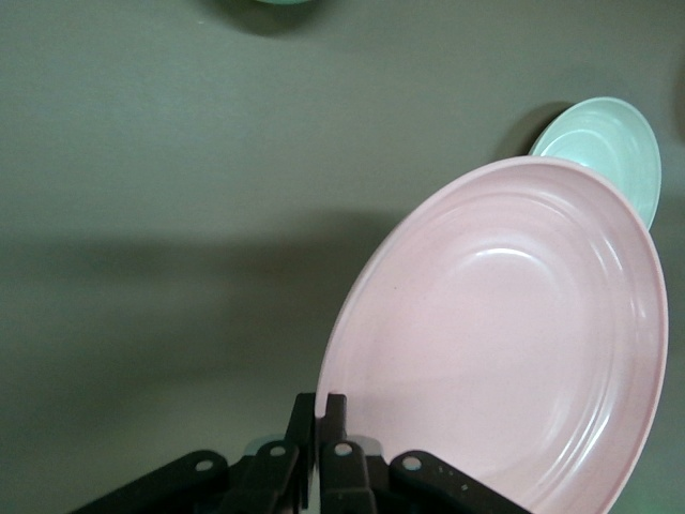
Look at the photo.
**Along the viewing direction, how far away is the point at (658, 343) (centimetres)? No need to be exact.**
About 19 centimetres

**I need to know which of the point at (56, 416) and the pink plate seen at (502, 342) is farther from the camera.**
The point at (56, 416)

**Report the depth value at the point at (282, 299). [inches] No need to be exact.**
About 14 inches

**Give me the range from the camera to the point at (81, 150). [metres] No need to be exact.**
About 0.28 metres

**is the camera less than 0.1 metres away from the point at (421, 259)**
No

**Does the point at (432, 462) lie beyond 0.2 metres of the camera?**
No

